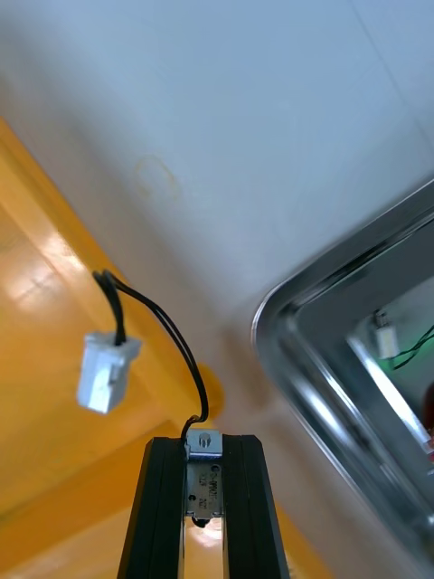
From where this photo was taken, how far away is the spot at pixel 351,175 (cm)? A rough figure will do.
Approximately 21 centimetres
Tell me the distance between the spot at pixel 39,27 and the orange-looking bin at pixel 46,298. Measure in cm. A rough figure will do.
Approximately 17 centimetres
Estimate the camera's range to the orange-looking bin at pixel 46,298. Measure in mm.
Approximately 248 millimetres
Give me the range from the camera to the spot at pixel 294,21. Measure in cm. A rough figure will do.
Approximately 19 centimetres
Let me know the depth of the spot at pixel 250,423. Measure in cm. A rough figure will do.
Approximately 26 centimetres
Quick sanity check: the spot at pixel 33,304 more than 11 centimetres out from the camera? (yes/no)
Yes
